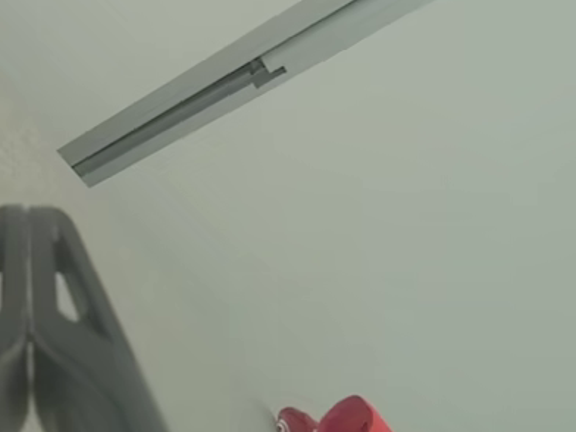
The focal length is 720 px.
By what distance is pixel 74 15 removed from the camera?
2.237 feet

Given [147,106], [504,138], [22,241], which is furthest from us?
[504,138]

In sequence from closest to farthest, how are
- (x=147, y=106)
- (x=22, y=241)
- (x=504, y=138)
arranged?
(x=22, y=241) < (x=147, y=106) < (x=504, y=138)

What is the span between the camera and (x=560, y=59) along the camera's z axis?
2.784ft

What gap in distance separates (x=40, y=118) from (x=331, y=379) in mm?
562

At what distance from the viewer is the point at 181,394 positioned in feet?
1.400

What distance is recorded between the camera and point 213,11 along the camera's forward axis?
28.35 inches

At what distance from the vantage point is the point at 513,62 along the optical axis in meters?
0.839

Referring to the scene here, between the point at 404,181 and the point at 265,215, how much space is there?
0.158 metres

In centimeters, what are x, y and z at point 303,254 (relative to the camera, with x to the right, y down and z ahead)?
(1.7, 4.7, 93.3)

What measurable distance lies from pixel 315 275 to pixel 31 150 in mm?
589

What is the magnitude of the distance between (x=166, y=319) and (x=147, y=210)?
1.286ft

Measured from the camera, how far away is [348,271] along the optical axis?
0.962 meters

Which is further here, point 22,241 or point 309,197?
point 309,197

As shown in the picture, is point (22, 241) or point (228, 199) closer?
point (22, 241)

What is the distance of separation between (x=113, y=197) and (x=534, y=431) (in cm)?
72.7

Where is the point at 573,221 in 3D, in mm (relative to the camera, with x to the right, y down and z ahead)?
(319, 3, 982)

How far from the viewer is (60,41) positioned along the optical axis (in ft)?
2.280

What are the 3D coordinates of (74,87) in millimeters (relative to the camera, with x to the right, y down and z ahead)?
(-214, -135, 727)

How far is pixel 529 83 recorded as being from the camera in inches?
33.79

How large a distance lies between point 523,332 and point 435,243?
20.7 cm

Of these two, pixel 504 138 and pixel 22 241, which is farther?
pixel 504 138

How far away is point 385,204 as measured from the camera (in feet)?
3.000
